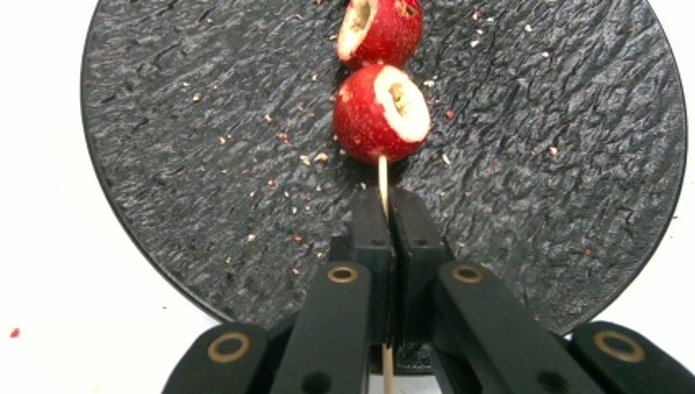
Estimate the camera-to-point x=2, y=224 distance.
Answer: 0.119 m
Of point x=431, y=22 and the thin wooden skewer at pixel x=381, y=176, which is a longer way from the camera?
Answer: point x=431, y=22
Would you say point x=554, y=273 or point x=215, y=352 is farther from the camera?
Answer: point x=554, y=273
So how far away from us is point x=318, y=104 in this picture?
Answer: 0.131 m
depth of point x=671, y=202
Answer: 0.115 m
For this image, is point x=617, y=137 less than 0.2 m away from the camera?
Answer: yes
